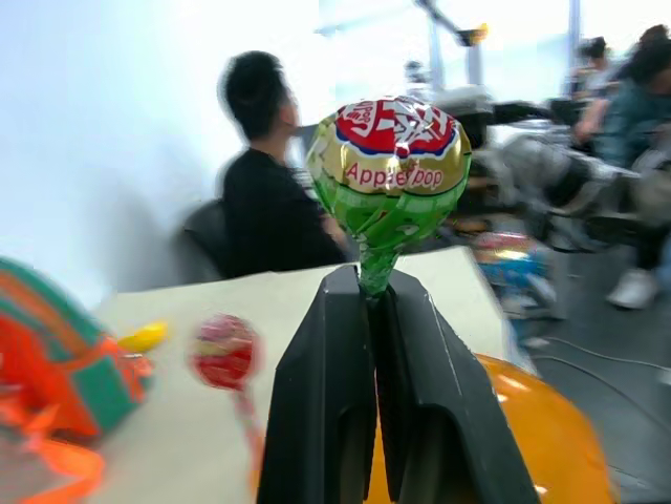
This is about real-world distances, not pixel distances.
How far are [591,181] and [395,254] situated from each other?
399mm

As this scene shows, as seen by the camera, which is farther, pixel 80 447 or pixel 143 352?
pixel 143 352

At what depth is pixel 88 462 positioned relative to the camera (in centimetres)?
45.1

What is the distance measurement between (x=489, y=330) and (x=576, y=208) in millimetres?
238

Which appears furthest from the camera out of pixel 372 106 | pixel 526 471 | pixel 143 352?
pixel 143 352

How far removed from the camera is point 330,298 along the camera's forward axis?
0.078 metres

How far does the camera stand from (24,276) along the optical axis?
19.96 inches

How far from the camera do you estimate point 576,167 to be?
1.275ft

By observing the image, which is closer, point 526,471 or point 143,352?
point 526,471

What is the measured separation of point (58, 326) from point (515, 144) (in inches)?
21.93

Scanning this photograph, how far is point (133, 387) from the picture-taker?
556 millimetres

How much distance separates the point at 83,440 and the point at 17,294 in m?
0.200

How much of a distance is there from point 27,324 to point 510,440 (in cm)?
59.1

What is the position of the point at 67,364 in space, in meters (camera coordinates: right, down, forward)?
(-0.329, 0.139, 0.503)

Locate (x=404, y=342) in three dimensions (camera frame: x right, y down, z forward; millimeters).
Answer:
(11, 15, 68)

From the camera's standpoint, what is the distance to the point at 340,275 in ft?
0.293

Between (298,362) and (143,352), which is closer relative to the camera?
(298,362)

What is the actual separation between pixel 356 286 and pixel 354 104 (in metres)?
0.035

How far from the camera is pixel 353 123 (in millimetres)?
76

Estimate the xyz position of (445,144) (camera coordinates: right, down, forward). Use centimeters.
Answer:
(2.0, -1.9, 7.4)

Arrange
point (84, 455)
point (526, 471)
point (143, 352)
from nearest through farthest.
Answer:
point (526, 471) → point (84, 455) → point (143, 352)

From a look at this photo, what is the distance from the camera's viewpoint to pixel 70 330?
51.4cm

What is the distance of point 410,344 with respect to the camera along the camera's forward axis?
0.067 m
